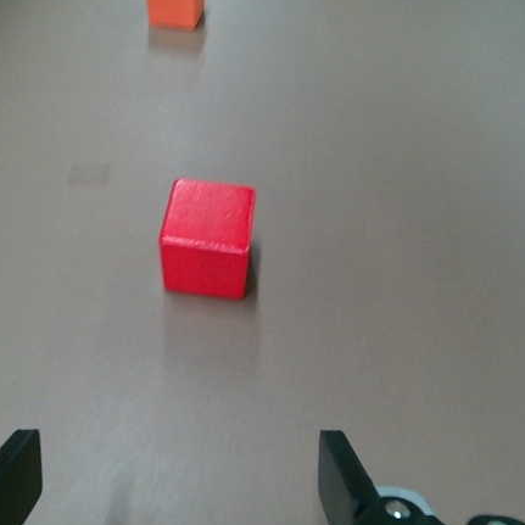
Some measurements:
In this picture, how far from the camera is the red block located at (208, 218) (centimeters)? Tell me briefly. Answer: The z-distance from the camera to the red block located at (208, 218) is 26.4 centimeters.
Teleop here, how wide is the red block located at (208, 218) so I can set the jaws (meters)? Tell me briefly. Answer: Measured across, the red block located at (208, 218) comes to 0.048 meters.
